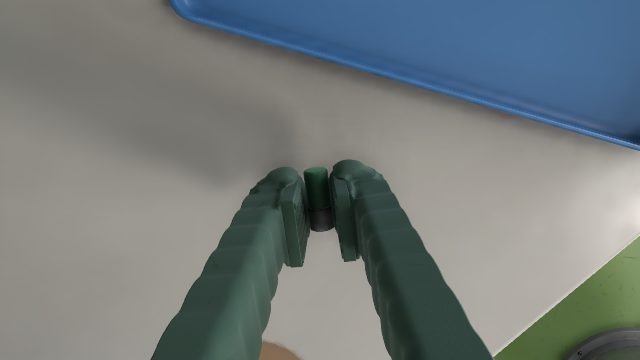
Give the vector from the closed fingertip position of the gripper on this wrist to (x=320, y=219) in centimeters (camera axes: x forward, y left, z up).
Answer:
(-0.3, 0.0, -0.7)

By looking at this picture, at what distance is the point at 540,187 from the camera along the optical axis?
27.6 centimetres

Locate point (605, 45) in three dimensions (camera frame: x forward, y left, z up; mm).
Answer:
(248, -156, 74)

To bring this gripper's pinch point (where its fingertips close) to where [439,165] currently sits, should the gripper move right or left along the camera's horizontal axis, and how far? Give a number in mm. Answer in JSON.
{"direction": "right", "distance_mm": 72}

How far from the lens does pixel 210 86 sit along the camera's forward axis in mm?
258

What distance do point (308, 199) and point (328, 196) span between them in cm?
1.0

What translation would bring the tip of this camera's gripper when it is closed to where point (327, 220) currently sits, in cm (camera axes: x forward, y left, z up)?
(-0.2, -0.4, -0.8)

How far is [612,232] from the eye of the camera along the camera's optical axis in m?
0.284

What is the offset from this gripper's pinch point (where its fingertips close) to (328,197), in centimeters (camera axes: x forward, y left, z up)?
(-0.3, -0.5, 0.4)

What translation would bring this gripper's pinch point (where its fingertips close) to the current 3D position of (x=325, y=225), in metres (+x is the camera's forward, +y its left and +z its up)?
(-0.002, -0.003, -0.010)

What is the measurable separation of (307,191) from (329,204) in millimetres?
13

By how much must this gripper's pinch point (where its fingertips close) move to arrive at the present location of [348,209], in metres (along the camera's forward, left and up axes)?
(-0.037, -0.013, 0.000)

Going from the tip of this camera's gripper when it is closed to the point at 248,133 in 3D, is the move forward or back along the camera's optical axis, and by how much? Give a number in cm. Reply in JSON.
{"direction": "forward", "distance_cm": 3.3}

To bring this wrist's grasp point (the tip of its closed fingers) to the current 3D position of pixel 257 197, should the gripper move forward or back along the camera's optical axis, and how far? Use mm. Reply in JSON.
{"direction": "back", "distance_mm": 23}

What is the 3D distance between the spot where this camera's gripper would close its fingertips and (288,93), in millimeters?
70

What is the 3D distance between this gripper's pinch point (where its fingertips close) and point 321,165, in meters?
0.044

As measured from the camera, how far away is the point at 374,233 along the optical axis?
0.159m

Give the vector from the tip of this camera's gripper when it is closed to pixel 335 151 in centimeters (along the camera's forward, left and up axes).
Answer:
(3.6, -0.9, 3.0)

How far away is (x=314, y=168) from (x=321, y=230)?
0.032 metres

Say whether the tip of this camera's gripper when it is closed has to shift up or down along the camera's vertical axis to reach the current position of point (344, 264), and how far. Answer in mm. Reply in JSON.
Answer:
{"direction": "down", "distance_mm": 41}
